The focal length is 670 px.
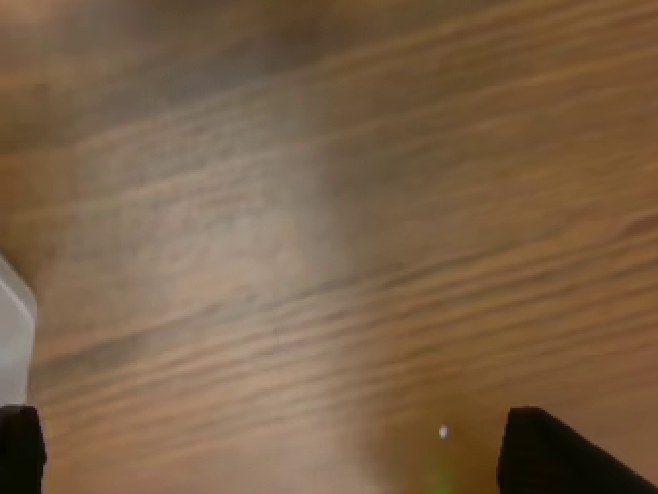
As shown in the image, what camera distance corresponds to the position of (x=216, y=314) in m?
0.229

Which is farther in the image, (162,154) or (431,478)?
(431,478)

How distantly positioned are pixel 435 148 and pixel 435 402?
0.116m

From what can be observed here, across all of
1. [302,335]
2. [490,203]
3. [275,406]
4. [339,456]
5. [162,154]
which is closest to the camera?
[162,154]

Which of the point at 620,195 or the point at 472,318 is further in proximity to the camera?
the point at 472,318

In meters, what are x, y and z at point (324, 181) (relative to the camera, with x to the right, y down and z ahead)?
(-0.002, -0.020, 0.203)

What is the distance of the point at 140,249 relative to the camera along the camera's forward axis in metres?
0.207

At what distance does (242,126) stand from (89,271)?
72 mm

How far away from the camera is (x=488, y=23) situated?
17.9 centimetres

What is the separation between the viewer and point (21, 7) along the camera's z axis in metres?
0.157

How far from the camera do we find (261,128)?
18.8cm

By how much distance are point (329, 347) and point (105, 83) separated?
0.124m

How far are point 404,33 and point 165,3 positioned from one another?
6.4 centimetres

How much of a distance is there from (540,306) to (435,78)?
0.101 metres

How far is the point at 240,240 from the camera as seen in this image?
0.695 feet

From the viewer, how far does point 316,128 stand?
0.191m

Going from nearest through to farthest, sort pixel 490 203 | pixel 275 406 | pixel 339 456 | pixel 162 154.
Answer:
pixel 162 154 → pixel 490 203 → pixel 275 406 → pixel 339 456

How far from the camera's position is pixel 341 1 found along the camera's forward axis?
169 millimetres

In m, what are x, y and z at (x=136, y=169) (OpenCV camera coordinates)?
(-0.057, -0.023, 0.190)

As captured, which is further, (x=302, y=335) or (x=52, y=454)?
(x=52, y=454)

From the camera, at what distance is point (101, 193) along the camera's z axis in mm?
193

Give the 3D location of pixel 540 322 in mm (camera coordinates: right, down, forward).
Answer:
(76, 27, 252)
